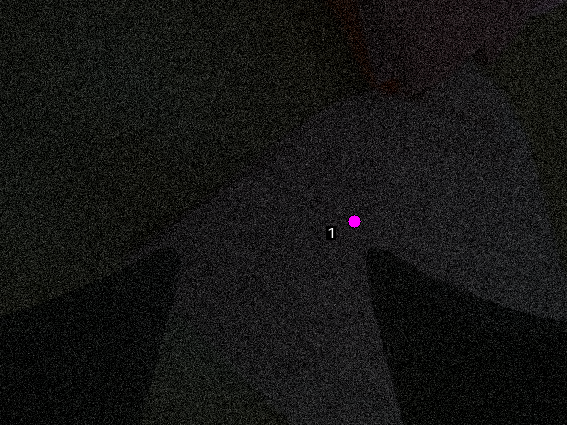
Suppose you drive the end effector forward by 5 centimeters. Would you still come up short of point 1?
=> Yes.
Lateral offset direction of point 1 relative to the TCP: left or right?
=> right
